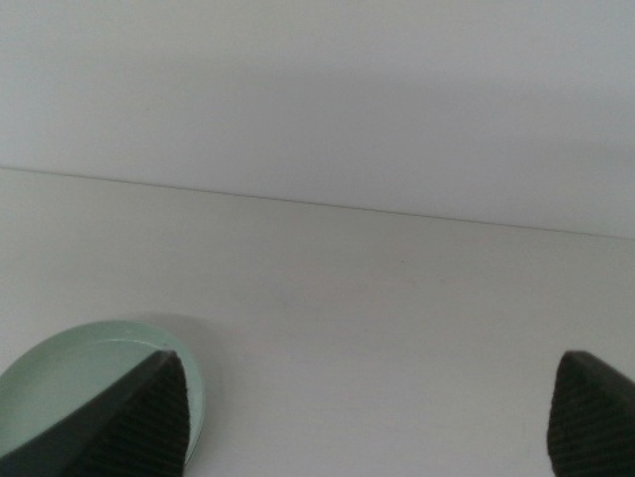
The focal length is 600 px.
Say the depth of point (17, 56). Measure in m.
0.609 m.

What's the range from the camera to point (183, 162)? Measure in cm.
67.7 cm.

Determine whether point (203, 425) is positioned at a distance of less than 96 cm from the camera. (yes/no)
Yes.

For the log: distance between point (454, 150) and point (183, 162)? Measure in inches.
11.8 in.

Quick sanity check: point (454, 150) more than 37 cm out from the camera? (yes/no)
Yes.

